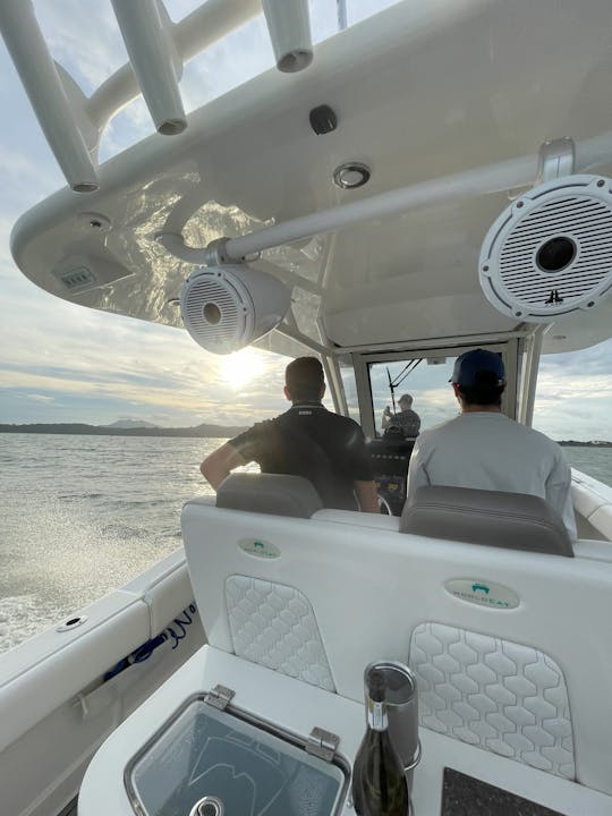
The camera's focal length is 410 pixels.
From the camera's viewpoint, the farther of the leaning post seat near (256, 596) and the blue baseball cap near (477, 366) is the blue baseball cap.
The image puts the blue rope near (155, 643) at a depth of 146 cm.
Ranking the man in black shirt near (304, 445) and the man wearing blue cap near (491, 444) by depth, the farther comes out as the man in black shirt.
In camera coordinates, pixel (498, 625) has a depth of 88 cm.
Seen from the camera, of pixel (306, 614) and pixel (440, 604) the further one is pixel (306, 614).
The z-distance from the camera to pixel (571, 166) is 83 cm.
